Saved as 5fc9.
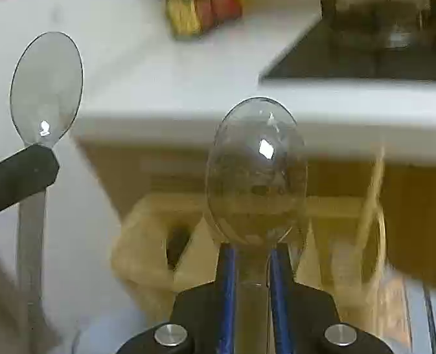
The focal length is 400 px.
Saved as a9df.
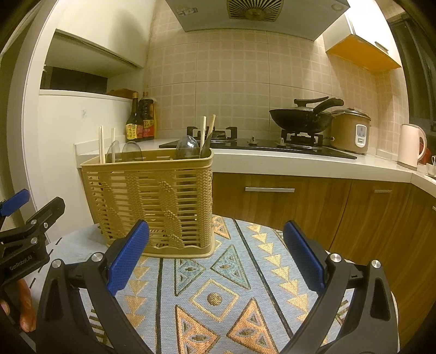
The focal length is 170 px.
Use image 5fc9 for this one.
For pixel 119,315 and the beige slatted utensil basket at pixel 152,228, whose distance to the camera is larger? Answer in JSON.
{"value": "pixel 119,315"}
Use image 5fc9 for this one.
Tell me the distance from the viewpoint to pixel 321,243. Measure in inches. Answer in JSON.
{"value_in": 10.4}
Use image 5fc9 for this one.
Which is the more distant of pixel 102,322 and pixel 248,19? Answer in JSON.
{"value": "pixel 248,19"}
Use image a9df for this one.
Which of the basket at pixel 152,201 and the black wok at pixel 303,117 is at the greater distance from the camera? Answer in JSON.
{"value": "black wok"}
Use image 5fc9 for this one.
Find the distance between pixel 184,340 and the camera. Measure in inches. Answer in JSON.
{"value_in": 3.1}
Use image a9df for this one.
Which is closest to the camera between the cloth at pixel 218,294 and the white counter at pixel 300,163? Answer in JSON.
{"value": "cloth"}
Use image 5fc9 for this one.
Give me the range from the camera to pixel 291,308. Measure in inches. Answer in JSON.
{"value_in": 3.5}
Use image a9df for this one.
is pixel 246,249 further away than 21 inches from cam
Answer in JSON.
{"value": false}
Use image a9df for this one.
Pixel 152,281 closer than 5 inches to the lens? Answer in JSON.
{"value": false}
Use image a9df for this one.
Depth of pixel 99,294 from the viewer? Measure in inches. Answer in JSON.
{"value_in": 1.6}
